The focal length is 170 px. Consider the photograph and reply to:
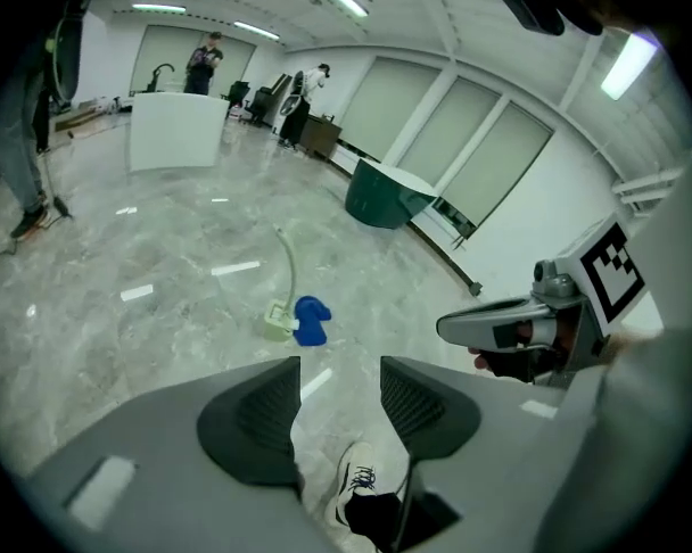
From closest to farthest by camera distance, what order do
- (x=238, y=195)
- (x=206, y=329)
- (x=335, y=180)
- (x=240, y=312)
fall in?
(x=206, y=329) < (x=240, y=312) < (x=238, y=195) < (x=335, y=180)

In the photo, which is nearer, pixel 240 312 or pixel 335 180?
pixel 240 312

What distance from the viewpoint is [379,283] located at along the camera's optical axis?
3.603 feet

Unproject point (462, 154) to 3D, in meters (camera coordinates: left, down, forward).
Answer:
(-1.684, -1.767, 1.888)

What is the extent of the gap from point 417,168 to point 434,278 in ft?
6.37

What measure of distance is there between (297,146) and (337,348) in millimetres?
4045

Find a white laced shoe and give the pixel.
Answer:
(360, 462)

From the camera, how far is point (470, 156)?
186.1 centimetres

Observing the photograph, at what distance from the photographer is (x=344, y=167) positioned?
3.09m

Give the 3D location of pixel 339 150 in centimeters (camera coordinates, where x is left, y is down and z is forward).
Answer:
(12.3, -256.6, 304.5)

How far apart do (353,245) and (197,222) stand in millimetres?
1002

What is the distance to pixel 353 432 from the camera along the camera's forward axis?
450mm

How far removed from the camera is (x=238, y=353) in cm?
46.6

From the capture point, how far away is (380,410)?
545 mm

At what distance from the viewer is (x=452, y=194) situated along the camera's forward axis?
7.229ft

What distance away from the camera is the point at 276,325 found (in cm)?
50.1

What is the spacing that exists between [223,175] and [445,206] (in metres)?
2.82

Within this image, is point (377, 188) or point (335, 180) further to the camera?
point (335, 180)
